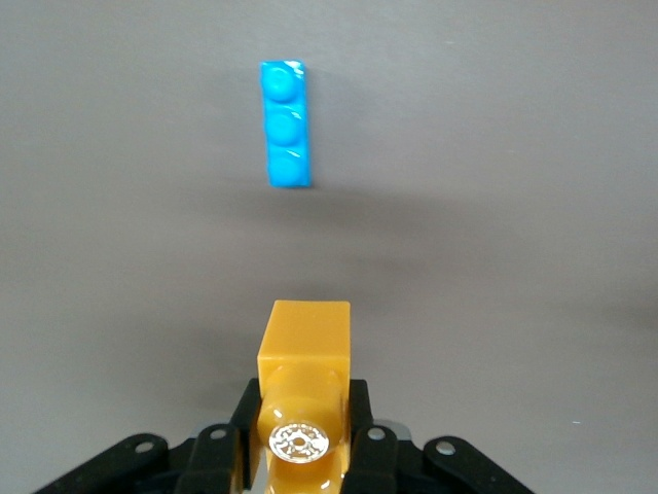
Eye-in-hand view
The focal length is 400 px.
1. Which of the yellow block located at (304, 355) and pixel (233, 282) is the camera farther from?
Pixel (233, 282) sits farther back.
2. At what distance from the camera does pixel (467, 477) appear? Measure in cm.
It's about 9.6cm away.
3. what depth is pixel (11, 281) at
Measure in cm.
Approximately 39.8cm.
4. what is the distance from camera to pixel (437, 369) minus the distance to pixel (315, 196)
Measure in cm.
Pixel (437, 369) sits 5.7cm further back.
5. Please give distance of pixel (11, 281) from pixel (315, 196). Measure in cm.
My estimate is 32.0cm.
